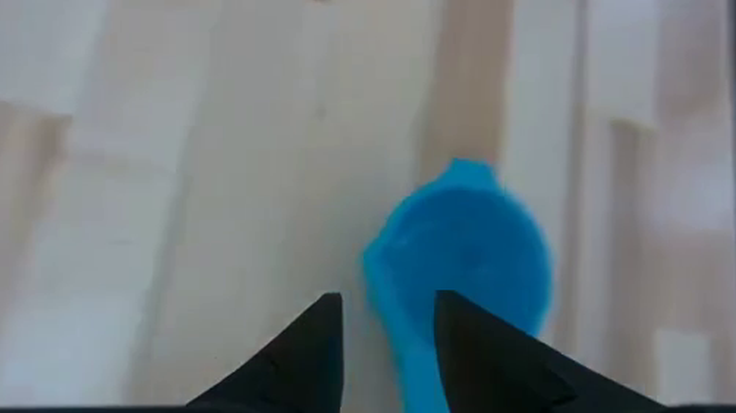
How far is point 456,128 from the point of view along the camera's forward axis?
0.217m

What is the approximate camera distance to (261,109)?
194mm

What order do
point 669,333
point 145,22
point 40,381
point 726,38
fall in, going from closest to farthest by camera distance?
point 40,381, point 145,22, point 669,333, point 726,38

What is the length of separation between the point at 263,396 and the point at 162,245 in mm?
128

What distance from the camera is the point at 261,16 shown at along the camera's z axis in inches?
8.03

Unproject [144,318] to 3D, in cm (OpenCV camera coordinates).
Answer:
(-7.9, 4.0, 16.2)

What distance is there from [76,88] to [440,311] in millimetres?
161

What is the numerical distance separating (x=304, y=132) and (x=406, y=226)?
0.189 ft

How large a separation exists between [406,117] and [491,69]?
5.3cm

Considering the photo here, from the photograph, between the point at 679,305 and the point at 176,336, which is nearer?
the point at 176,336

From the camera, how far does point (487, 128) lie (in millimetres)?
222

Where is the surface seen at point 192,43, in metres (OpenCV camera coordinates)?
(-0.072, -0.066, 0.193)

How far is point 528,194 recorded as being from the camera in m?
0.219

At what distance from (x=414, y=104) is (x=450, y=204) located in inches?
2.12

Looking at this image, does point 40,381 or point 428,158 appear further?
point 428,158

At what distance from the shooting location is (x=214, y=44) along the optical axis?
0.640 ft

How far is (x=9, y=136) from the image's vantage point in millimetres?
165

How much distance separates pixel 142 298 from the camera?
164 millimetres

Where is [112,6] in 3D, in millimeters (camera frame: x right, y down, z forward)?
(-102, -80, 187)

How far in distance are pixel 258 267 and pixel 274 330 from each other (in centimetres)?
2.4

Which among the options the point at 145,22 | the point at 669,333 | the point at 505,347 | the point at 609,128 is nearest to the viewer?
the point at 505,347

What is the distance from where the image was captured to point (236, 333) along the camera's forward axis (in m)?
0.169

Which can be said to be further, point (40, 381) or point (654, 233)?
point (654, 233)
